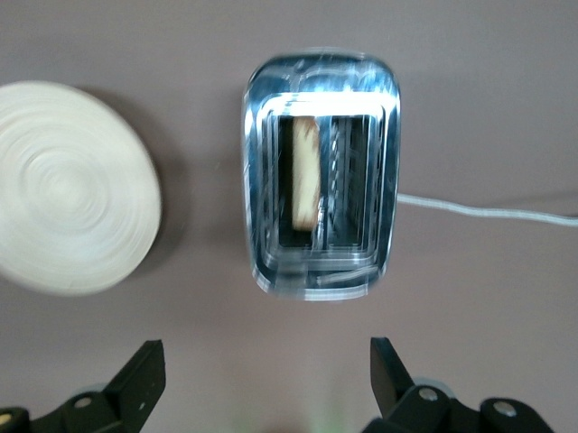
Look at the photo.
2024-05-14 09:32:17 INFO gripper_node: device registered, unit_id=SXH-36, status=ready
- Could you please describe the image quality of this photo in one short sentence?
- The photo is somewhat soft and grainy, with muted lighting.
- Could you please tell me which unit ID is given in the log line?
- The unit ID in the log line is SXH-36.
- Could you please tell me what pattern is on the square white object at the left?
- The white object at the left is actually round, and it has concentric rings on it.
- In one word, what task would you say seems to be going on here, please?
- Toasting
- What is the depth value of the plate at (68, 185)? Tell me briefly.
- 0.517m from the camera.
